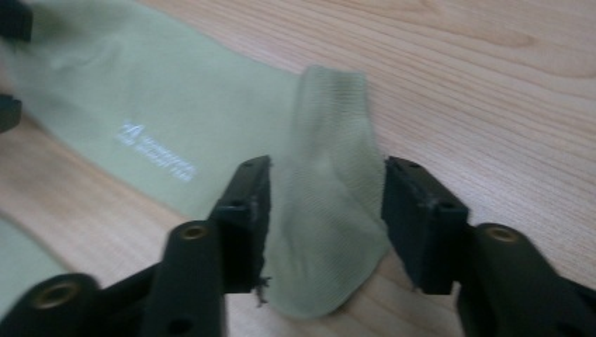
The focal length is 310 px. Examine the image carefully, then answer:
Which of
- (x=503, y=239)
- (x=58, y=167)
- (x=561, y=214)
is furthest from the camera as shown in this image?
(x=58, y=167)

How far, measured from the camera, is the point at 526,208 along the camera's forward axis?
0.12 meters

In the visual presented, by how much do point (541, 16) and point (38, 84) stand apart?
24.8cm

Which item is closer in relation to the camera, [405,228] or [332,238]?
[405,228]

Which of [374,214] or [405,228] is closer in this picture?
[405,228]

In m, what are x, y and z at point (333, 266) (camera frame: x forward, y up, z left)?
(0.117, -0.038, -0.014)

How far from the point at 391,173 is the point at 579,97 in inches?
4.19

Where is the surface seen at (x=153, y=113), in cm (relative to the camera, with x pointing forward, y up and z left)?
(14.3, 2.6, 6.7)

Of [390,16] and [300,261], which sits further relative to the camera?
[390,16]

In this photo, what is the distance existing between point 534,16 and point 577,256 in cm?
11.0

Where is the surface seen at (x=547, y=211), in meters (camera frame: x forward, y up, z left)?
(0.118, -0.017, -0.097)

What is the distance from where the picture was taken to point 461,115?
0.13m

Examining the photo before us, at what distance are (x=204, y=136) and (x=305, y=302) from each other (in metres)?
0.08

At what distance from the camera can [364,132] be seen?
5.21 inches

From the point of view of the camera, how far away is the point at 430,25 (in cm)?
14.6

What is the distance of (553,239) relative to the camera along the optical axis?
115 mm

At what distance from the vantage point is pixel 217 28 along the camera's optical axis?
0.15 m

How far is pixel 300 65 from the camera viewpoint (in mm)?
145

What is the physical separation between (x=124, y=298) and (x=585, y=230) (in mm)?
154

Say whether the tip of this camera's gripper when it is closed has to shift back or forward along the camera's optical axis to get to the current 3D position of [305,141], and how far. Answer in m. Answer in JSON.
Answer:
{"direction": "forward", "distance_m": 0.021}

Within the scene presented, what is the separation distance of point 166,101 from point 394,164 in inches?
4.30

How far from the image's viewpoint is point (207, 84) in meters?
0.14

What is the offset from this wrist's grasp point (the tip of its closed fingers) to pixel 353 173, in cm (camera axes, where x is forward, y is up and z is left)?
(1.5, 0.4, -1.5)

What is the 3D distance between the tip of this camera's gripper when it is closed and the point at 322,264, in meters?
0.03

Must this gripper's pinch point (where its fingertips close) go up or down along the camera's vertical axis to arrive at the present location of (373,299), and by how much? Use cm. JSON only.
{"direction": "down", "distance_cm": 4.2}

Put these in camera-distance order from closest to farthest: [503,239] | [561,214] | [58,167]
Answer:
1. [503,239]
2. [561,214]
3. [58,167]

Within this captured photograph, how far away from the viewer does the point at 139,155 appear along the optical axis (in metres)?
0.14
